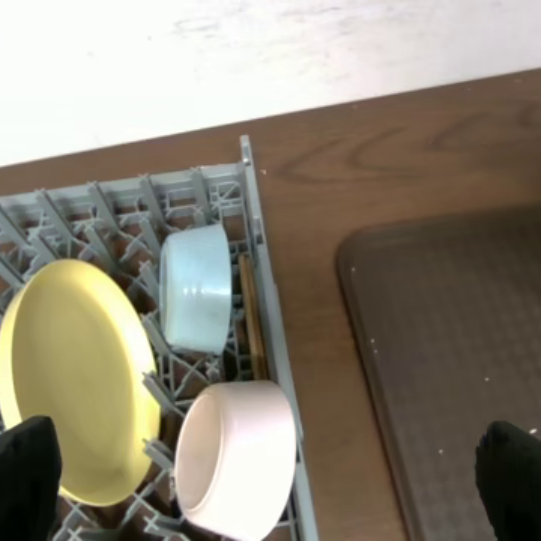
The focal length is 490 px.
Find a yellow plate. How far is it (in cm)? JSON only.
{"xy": [74, 353], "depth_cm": 38.9}
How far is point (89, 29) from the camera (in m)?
0.52
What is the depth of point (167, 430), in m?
0.45
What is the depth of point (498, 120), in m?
0.64
